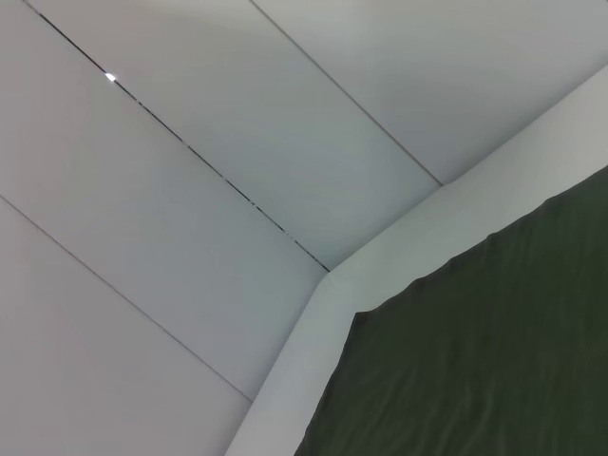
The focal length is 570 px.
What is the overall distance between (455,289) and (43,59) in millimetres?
956

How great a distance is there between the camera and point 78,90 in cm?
120.0

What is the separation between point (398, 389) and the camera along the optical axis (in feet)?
2.11

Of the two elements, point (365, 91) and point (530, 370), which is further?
point (365, 91)

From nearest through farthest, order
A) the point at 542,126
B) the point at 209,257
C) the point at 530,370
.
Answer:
the point at 530,370 → the point at 542,126 → the point at 209,257

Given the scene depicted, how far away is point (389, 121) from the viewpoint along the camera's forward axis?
1050 millimetres

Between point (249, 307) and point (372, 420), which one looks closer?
point (372, 420)

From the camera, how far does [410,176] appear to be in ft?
3.63

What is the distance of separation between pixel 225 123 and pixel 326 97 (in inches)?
9.89

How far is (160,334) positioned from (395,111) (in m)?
0.59

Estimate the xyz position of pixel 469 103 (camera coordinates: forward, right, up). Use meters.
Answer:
(0.969, 0.268, 0.214)

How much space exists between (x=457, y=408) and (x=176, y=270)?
29.13 inches

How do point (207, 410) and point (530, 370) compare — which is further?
point (207, 410)

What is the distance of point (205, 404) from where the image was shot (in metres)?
1.05

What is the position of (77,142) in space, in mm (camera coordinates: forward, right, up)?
(1152, -461, 176)

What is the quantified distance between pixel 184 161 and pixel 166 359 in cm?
44.7

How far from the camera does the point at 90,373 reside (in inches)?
37.98

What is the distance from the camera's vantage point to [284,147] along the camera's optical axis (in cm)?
118.7

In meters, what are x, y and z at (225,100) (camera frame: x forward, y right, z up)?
(1.174, -0.171, 0.265)

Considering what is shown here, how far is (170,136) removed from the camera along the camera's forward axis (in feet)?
4.20

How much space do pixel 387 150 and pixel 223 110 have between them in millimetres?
353

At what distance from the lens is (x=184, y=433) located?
100.3 centimetres

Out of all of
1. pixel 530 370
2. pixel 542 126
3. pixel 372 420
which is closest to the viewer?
pixel 530 370
